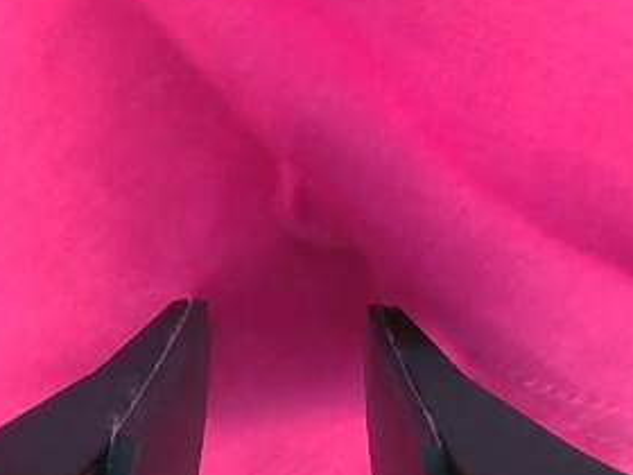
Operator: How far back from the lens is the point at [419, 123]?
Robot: about 14.8cm
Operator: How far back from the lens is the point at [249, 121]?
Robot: about 14.3cm
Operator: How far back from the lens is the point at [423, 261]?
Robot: about 15.2cm
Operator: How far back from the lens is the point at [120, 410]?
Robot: about 9.5cm
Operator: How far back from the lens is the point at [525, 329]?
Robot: about 15.9cm
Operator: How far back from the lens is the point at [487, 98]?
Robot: about 15.1cm
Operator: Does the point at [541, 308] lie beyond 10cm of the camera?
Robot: yes
